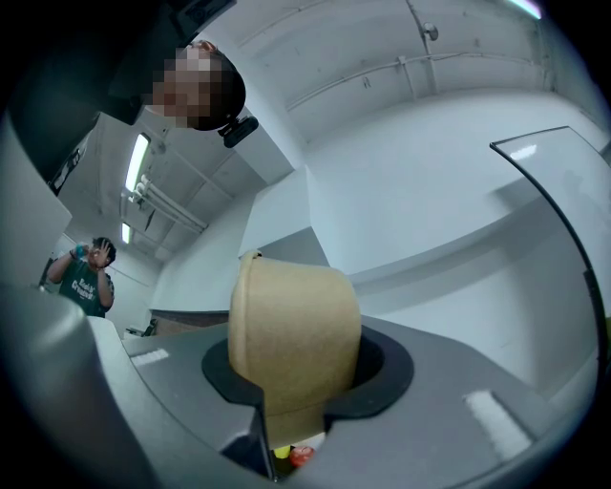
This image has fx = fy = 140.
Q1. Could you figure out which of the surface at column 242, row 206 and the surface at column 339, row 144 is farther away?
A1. The surface at column 242, row 206

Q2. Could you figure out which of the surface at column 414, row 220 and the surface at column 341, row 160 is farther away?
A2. The surface at column 341, row 160

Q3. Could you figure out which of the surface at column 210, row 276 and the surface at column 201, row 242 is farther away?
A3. The surface at column 201, row 242

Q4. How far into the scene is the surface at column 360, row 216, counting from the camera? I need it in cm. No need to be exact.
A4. Approx. 63 centimeters

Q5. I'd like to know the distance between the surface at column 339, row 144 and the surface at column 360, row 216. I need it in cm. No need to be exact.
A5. Approx. 87 centimeters

